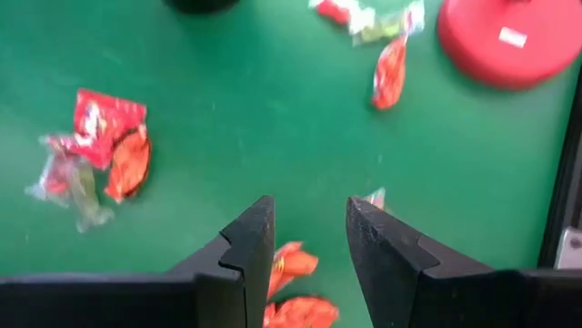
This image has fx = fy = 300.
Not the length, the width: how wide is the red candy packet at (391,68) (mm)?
The real-world width of the red candy packet at (391,68) is close to 31 millimeters.
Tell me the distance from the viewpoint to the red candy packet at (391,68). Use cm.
The distance from the camera to the red candy packet at (391,68) is 31 centimeters.
